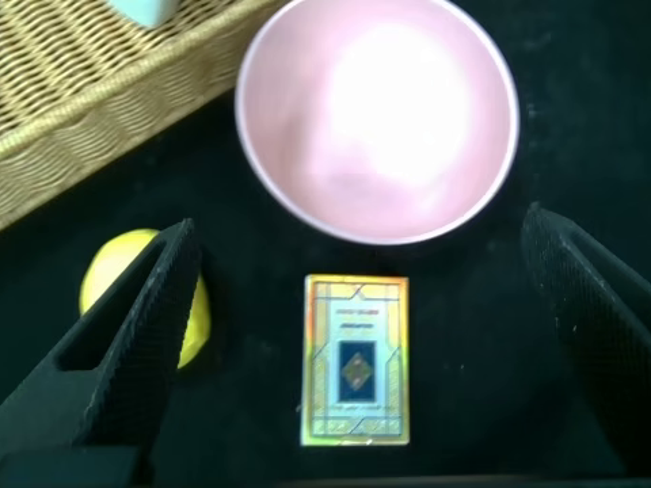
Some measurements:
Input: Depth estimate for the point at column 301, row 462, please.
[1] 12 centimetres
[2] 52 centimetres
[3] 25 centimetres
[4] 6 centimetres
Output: [3] 25 centimetres
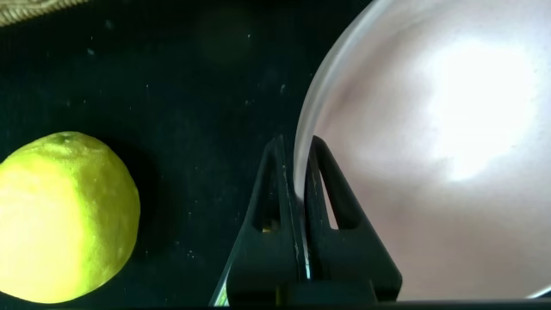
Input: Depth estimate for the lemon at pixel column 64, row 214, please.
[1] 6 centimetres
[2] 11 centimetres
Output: [2] 11 centimetres
